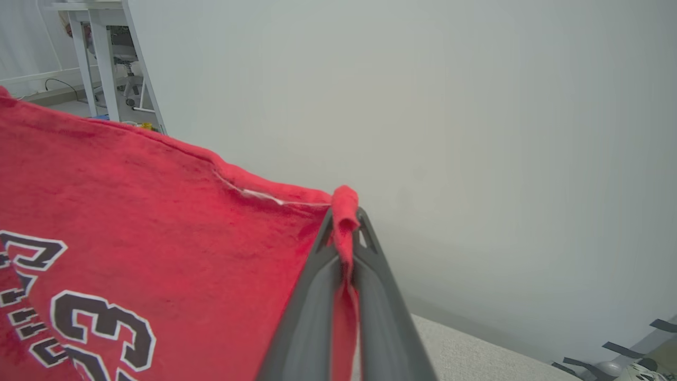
What depth does the camera see the spot at (x=551, y=101) at?
Answer: Depth: 0.330 metres.
Along the viewing direction, how far away is the spot at (x=444, y=340)?
Answer: That's 0.386 metres.
Find the depth of the spot at (x=303, y=62).
Answer: Estimated at 0.458 metres.
What's the camera depth reading for the spot at (x=355, y=97)?
Answer: 0.448 metres.
